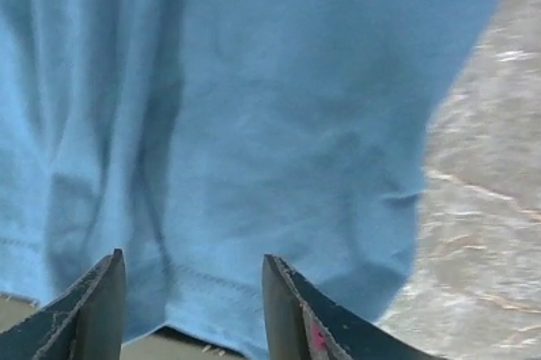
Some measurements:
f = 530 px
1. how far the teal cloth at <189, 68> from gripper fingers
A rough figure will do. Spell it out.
Three inches
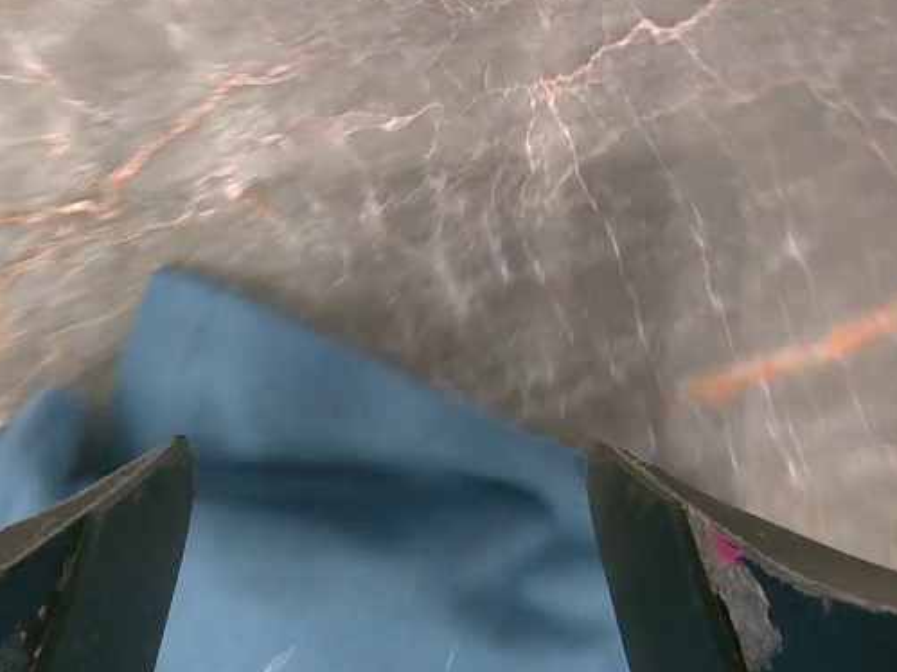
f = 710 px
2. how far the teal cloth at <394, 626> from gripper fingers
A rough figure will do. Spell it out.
Two inches
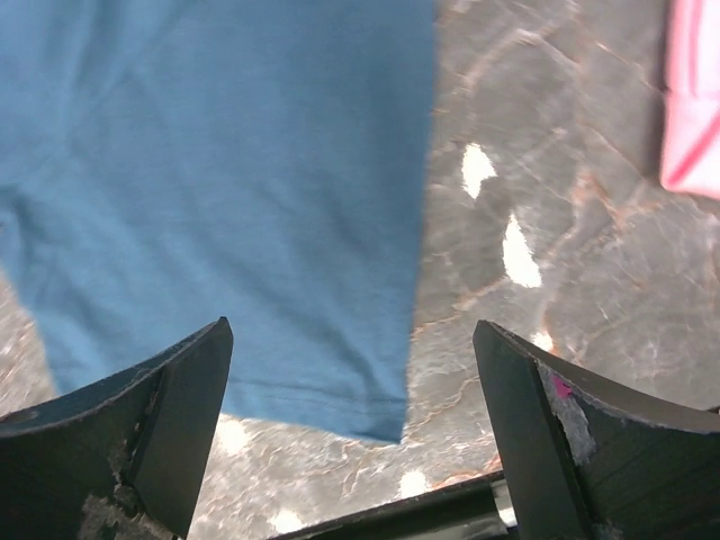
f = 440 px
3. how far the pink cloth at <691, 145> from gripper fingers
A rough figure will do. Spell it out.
Five inches
